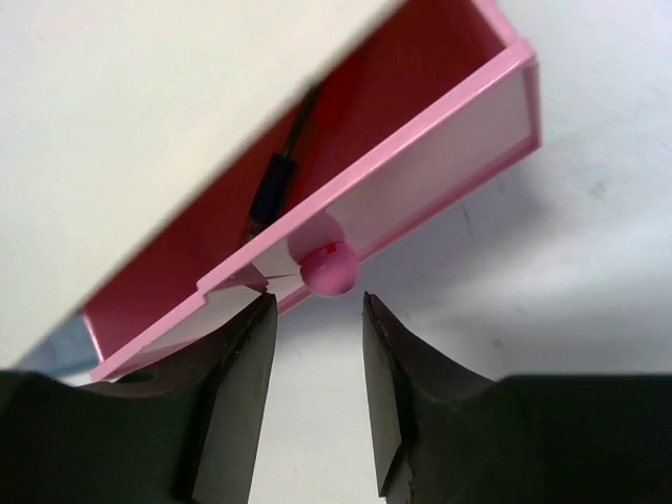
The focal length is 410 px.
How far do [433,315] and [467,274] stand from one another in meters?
0.03

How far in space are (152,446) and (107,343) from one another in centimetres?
10.2

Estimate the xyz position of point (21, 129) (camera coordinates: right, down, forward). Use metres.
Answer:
(-0.115, -0.047, 0.149)

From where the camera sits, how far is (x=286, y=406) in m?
0.29

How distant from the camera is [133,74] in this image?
120mm

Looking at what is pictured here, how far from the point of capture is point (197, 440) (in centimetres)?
6.6

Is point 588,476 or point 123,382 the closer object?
point 588,476

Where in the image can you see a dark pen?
[278,179]

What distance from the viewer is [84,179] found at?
132 mm

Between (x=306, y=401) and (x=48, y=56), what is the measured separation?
23.0 cm

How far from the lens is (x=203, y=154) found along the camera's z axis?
0.11 meters

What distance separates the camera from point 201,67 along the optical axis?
0.352 feet

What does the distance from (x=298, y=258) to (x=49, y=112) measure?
0.10 m

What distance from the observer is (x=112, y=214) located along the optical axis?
4.94 inches

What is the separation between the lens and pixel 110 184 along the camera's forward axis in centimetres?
12.6

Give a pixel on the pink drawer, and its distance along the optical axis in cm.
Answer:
(420,137), 9.4 cm

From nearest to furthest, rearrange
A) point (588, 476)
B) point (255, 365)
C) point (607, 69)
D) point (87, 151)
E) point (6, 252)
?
point (588, 476)
point (255, 365)
point (87, 151)
point (6, 252)
point (607, 69)

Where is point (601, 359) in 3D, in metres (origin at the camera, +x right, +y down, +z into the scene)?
(0.130, 0.050, 0.200)

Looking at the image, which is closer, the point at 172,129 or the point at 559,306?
the point at 172,129
